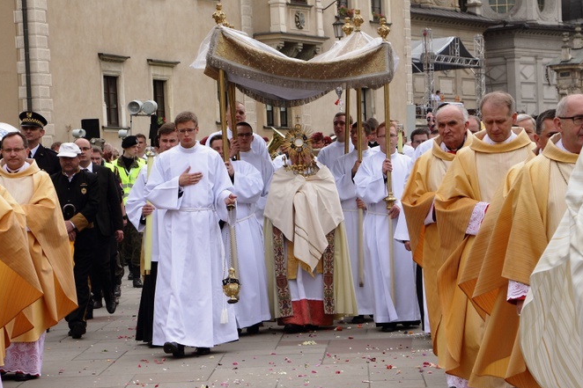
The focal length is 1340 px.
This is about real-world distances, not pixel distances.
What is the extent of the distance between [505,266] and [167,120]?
27963 mm

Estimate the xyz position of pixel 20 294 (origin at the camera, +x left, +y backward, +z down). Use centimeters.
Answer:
(186, -920, 69)

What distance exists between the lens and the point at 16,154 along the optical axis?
10.3 metres

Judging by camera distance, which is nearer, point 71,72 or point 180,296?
point 180,296

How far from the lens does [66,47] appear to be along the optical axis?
102 feet

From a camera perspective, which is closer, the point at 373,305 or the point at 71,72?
the point at 373,305

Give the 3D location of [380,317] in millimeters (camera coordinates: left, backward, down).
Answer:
(-850, -12835, 1184)

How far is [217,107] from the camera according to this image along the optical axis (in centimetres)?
3554

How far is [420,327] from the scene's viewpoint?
42.7 ft

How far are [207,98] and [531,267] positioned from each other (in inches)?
1157

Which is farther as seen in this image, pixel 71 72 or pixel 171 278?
pixel 71 72

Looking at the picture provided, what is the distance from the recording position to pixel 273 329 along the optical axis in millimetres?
13253

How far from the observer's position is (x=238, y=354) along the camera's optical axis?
1122 cm

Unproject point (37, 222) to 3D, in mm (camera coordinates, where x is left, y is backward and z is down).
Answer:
(1904, -10024, 211)

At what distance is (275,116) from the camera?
3800cm

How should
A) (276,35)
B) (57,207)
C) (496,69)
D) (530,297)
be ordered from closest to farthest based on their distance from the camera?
(530,297)
(57,207)
(276,35)
(496,69)

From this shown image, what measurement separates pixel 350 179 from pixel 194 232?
299 cm

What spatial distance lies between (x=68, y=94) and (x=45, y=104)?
1002mm

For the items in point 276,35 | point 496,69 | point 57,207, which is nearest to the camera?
point 57,207

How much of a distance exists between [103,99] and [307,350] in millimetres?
21442

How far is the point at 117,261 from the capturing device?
16.0m

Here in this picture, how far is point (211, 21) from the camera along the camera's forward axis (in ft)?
117

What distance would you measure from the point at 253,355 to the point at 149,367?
943 millimetres
